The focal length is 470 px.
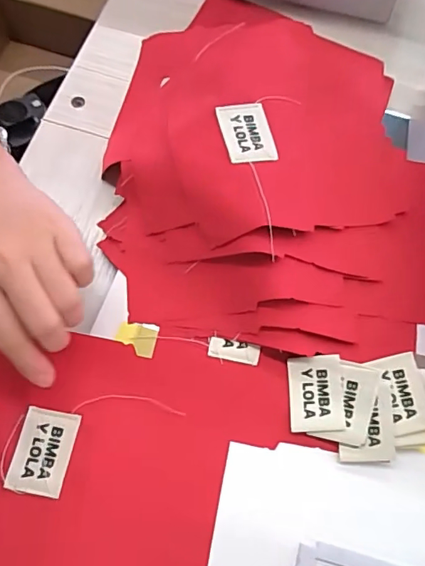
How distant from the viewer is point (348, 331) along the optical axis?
0.329 m

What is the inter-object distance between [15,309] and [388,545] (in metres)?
0.263

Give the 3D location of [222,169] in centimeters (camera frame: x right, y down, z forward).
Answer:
(0.7, -7.6, 32.2)

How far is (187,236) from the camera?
33.5 cm

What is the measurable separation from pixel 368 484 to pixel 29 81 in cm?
71.8

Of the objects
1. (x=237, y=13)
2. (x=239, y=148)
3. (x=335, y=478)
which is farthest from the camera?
(x=237, y=13)

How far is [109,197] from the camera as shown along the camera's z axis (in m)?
0.398

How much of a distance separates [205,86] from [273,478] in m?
0.286

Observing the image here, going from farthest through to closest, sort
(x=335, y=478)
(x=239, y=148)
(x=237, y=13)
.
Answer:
(x=237, y=13), (x=239, y=148), (x=335, y=478)

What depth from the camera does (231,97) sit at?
0.347 metres

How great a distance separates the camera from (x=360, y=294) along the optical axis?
341mm

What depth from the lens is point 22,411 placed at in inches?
11.90

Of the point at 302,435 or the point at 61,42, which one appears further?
the point at 61,42

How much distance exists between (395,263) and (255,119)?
0.147m

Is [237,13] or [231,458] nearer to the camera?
[231,458]

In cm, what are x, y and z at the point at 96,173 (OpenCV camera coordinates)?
(-9.6, -9.1, 39.9)

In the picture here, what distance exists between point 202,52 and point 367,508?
0.366 m

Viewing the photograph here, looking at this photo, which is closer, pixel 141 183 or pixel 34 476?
pixel 34 476

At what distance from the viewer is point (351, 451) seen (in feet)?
0.984

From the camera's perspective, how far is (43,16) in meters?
0.699

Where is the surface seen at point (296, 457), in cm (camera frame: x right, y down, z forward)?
(5.4, 11.3, 30.3)

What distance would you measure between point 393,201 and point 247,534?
0.861ft

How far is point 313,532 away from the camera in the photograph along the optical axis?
28.7 centimetres
